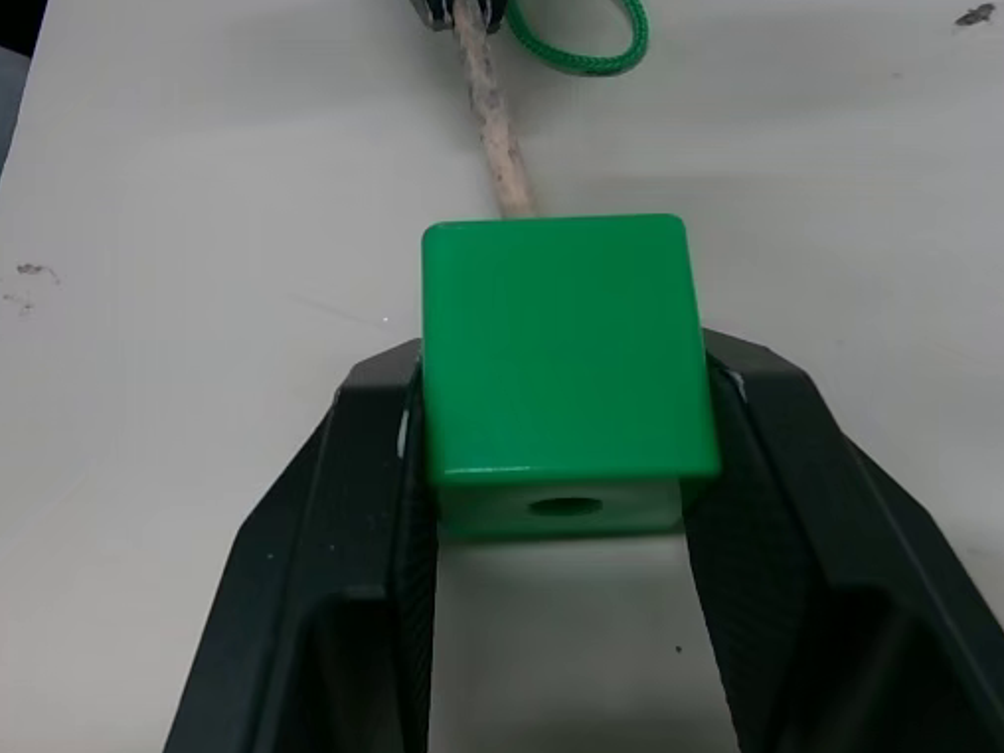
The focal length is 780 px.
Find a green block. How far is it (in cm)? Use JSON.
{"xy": [566, 386], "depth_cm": 7.5}
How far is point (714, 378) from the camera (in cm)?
7.7
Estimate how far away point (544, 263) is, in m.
0.08
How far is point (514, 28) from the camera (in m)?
0.13
